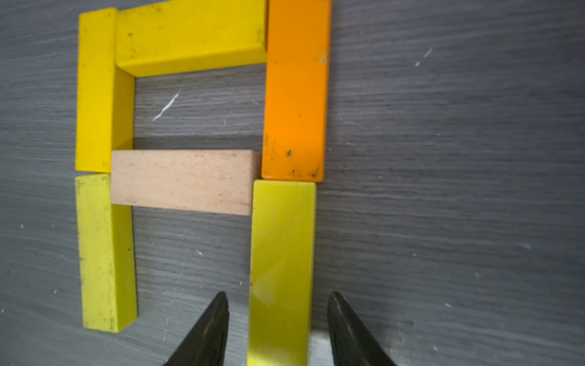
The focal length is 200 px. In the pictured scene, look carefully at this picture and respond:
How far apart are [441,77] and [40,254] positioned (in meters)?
0.28

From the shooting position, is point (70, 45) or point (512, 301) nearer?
point (512, 301)

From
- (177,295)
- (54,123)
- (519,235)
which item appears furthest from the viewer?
(54,123)

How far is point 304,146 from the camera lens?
0.09 m

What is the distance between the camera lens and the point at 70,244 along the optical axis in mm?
149

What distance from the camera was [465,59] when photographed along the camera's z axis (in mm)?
86

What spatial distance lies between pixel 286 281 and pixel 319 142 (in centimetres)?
5.6

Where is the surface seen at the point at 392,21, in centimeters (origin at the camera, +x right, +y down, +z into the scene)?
(5.0, -6.9, 9.3)

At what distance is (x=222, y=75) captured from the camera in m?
0.11

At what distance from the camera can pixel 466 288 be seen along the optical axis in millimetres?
87

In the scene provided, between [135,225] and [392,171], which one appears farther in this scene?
[135,225]

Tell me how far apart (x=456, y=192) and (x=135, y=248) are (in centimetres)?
18.0

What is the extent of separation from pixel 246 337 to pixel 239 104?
0.12 metres

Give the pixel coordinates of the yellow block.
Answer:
[281,241]

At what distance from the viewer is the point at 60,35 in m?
0.15

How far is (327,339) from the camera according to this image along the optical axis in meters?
0.10

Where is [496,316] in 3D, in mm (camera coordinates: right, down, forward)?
(89, 51, 84)

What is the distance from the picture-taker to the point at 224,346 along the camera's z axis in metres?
0.09

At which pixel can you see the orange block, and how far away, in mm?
(296, 91), 90 mm
